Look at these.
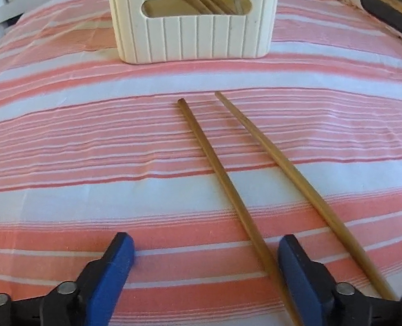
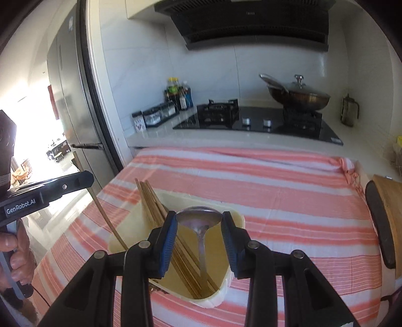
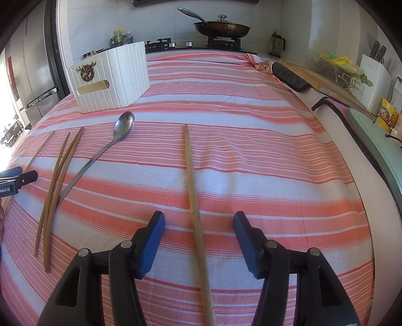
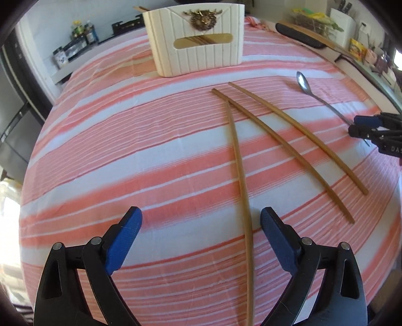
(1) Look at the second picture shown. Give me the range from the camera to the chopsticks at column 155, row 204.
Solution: Its depth is about 22.9 cm.
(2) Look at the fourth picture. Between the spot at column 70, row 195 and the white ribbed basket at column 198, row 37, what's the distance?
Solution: Just about 27.2 cm.
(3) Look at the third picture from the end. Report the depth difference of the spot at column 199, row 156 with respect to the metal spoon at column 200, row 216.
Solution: The spot at column 199, row 156 is farther by 40.7 cm.
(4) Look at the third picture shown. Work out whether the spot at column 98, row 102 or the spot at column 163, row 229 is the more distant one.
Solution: The farther one is the spot at column 98, row 102.
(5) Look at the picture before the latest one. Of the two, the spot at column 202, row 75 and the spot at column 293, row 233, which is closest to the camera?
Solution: The spot at column 293, row 233 is nearer.
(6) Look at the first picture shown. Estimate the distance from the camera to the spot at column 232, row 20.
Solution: 20.0 cm or so.
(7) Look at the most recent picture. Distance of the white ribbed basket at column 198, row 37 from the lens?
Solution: The white ribbed basket at column 198, row 37 sits about 17.4 cm away.
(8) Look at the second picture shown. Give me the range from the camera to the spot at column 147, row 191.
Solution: The spot at column 147, row 191 sits about 23.3 cm away.
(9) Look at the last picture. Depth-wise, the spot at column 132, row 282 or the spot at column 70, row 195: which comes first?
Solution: It looks like the spot at column 132, row 282 is nearer.
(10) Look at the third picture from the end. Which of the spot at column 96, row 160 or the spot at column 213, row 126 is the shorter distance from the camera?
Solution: The spot at column 213, row 126 is closest.
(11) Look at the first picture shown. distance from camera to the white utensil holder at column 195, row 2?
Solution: The camera is 18.4 cm from the white utensil holder at column 195, row 2.
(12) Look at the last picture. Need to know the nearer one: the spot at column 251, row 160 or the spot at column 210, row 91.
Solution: The nearer one is the spot at column 251, row 160.
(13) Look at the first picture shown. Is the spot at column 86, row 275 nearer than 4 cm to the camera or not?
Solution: no
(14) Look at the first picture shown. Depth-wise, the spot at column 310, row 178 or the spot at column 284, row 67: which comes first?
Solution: Pretty sure it's the spot at column 310, row 178.
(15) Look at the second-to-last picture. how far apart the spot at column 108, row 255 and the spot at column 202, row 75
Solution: About 42.5 cm, straight-line.
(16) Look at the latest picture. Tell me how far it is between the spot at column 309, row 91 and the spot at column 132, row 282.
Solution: Around 33.5 cm, point to point.
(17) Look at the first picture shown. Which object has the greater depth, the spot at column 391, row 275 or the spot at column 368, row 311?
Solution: The spot at column 391, row 275, it's more distant.
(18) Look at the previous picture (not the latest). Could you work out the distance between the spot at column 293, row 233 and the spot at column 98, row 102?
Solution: Best guess: 37.0 cm.
